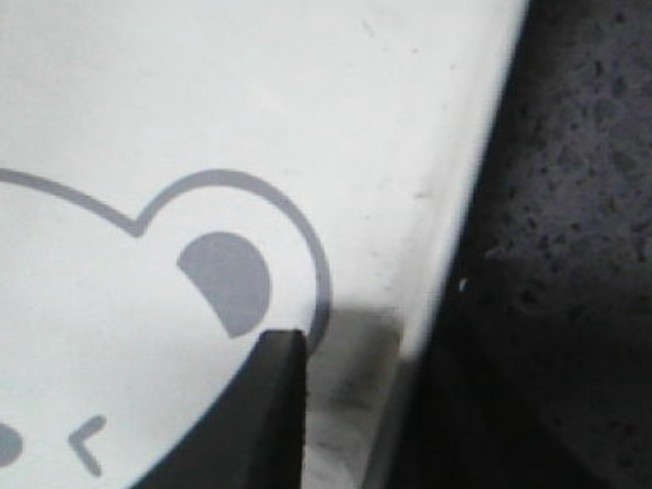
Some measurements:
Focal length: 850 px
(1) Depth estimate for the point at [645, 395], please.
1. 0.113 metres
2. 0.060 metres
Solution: 1
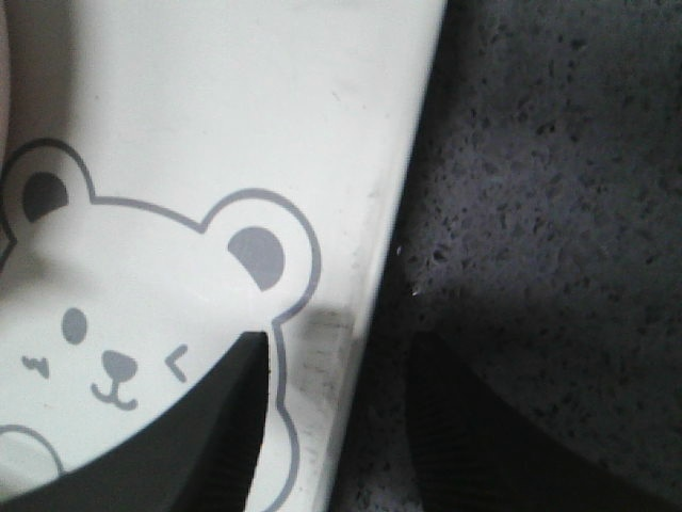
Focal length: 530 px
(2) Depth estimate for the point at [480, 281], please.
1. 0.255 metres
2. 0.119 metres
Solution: 2
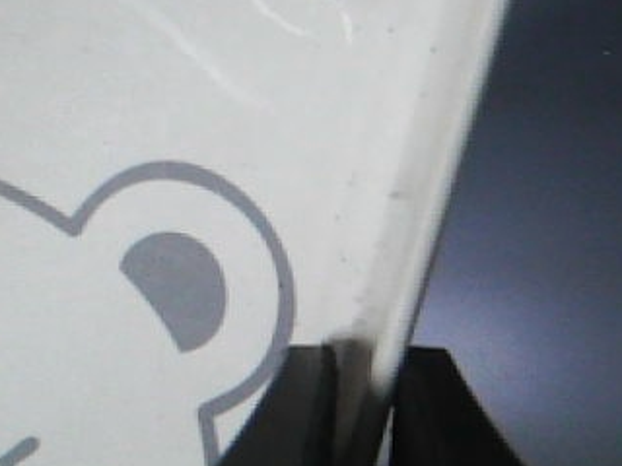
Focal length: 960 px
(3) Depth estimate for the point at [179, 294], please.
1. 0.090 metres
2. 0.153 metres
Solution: 2
